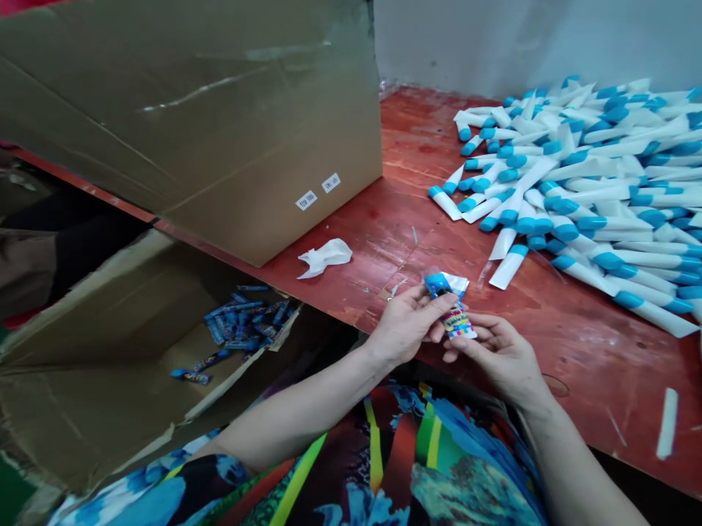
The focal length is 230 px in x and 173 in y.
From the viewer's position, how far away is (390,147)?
577 mm

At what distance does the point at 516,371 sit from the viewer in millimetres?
224

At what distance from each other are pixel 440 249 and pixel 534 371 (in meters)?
0.273

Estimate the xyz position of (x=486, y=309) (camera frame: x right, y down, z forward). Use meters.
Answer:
(0.221, 0.100, 0.352)

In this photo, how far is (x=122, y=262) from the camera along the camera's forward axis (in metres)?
0.570

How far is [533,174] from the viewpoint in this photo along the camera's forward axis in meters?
0.407

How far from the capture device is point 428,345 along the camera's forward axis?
1.113 ft

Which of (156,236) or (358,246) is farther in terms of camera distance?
(156,236)

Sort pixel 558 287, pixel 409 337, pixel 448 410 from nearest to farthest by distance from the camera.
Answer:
pixel 409 337 → pixel 448 410 → pixel 558 287

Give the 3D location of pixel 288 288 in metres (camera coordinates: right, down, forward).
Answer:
(-0.111, 0.062, 0.435)

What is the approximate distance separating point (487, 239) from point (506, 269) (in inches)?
3.67

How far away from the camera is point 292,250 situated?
1.516ft

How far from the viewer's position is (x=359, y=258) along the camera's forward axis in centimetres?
43.7

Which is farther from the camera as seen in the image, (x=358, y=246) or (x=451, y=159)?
(x=451, y=159)

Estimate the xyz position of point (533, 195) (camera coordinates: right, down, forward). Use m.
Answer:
(0.359, -0.176, 0.411)

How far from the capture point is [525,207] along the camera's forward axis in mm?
386

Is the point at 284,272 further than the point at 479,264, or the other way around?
the point at 284,272

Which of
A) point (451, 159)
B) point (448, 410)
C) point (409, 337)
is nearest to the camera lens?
point (409, 337)

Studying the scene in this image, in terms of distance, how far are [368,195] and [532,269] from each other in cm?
37.8

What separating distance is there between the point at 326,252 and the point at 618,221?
511mm

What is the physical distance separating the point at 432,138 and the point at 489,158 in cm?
18.8

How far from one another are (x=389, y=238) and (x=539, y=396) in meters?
0.360

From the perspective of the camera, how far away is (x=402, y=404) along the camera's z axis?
0.318 meters
